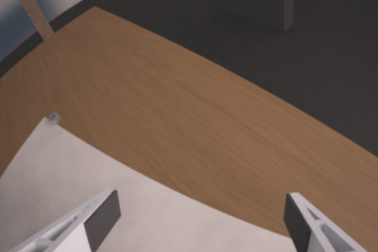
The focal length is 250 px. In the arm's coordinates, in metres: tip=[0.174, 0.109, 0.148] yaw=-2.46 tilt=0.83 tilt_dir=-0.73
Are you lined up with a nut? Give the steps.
Nut: pixel (54, 119)
Going straight down, the gripper lands at: (226, 239)
Error right in the picture: about -0.240 m
Error up in the picture: about 0.141 m
Picture right, in the arm's axes = (cos(yaw), sin(yaw)) = (cos(-2.46), sin(-2.46)) = (-0.777, -0.630)
Picture up, in the arm's axes = (-sin(yaw), cos(yaw)) = (0.630, -0.777)
Move = error right * picture right + error up * picture up = -0.240 * (-0.777, -0.630) + 0.141 * (0.630, -0.777) = (0.275, 0.042) m
Goal = tip + move = (0.174, 0.109) + (0.275, 0.042) = (0.449, 0.151) m
Distance to move = sqrt(0.275^2 + 0.042^2) = 0.278 m
Lined up (within 0.02 m)? 0.278 >= 0.02, so no
